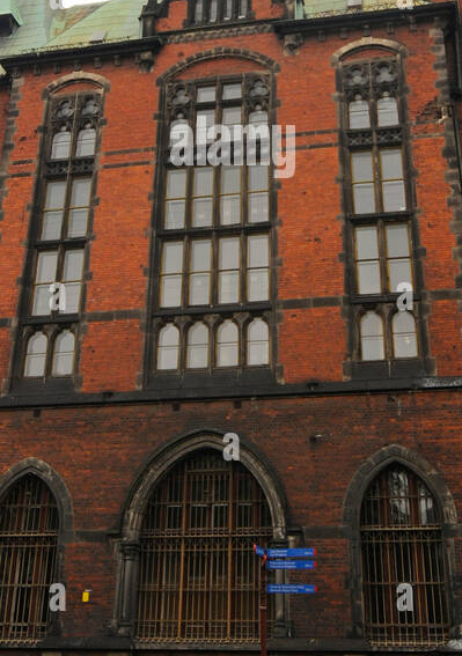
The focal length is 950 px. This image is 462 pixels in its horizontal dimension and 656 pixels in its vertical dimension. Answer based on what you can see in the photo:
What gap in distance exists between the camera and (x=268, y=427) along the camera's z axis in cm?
2115

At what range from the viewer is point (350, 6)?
24.9 metres

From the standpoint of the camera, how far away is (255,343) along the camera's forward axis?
22226mm

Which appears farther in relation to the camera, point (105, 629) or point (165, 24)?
point (165, 24)

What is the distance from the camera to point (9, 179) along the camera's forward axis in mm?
25174

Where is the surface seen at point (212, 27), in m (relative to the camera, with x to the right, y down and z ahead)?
(-0.51, -8.27, 25.23)

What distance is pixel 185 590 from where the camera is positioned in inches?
821

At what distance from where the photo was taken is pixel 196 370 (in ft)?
73.1

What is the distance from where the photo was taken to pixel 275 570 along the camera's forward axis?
2057cm

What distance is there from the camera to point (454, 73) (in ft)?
81.7

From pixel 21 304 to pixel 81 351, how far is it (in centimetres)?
216

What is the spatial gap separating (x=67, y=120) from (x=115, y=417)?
868 cm

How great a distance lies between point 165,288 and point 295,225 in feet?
11.7

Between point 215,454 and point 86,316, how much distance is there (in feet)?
15.6

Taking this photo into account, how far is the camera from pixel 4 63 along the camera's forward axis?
26407 mm

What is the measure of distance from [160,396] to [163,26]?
35.3 feet

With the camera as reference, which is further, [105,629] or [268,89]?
[268,89]

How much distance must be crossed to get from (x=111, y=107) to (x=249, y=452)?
408 inches

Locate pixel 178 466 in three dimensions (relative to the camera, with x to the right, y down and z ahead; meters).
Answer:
(-1.16, 3.01, 21.60)

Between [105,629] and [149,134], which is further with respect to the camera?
[149,134]

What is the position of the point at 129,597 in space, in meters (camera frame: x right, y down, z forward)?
(-2.13, 5.55, 20.75)
